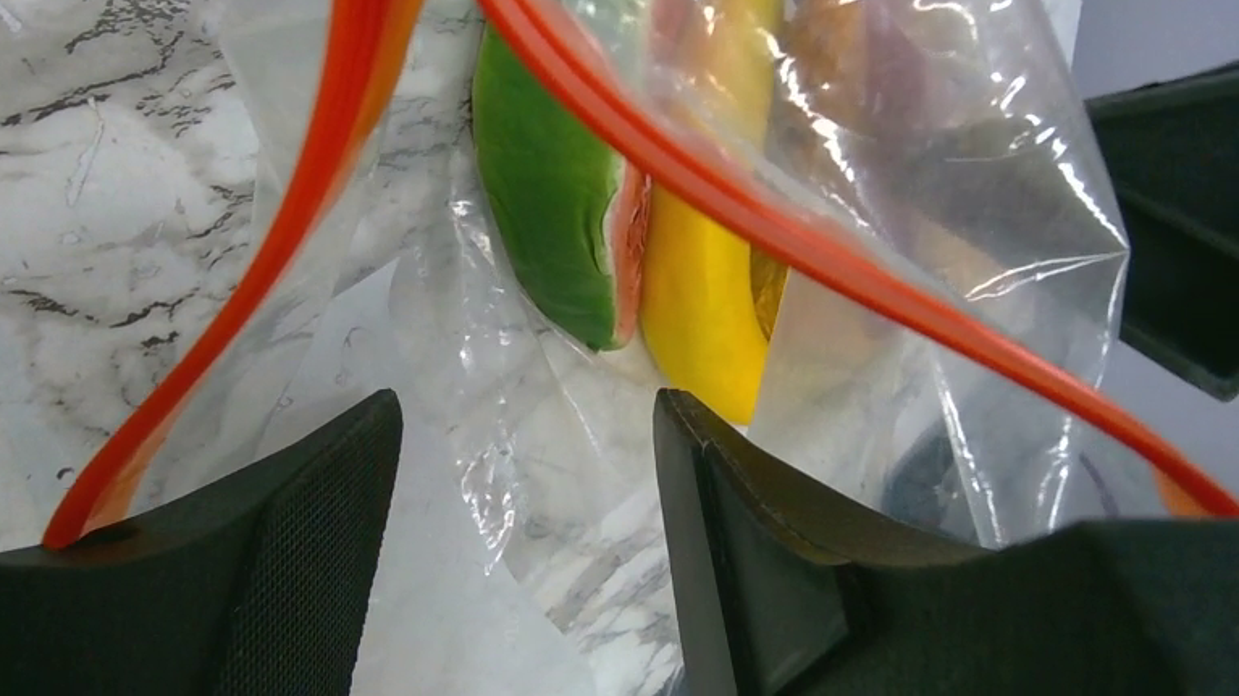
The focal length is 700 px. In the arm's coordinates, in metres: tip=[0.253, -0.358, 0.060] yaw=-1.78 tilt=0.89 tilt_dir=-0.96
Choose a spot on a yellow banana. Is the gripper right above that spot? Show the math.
Yellow banana: pixel (703, 307)
Spot straight below the gripper: (412, 350)
Offset right in the picture ~ 0.080 m
Offset up in the picture ~ 0.004 m
Picture right, in the arm's axes = (cos(yaw), sin(yaw)) = (cos(-1.78), sin(-1.78)) = (-0.208, -0.978)
Picture up, in the arm's axes = (-sin(yaw), cos(yaw)) = (0.978, -0.208)
Move = offset right * picture right + offset up * picture up = 0.080 * (-0.208, -0.978) + 0.004 * (0.978, -0.208) = (-0.013, -0.079) m
New position = tip + move = (0.253, -0.358) + (-0.013, -0.079) = (0.240, -0.437) m
Length of the move = sqrt((-0.013)**2 + (-0.079)**2) = 0.080 m
Lined up (within 0.02 m)? 0.080 >= 0.02, so no
